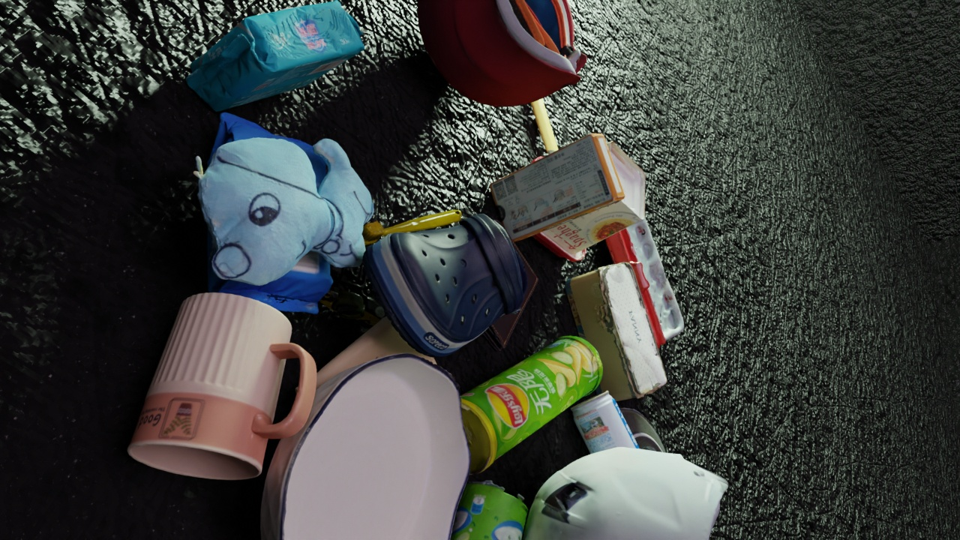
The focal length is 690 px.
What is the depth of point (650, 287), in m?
0.943
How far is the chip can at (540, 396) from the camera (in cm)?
70.2
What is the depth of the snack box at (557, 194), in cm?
76.8
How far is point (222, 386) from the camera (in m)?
0.421
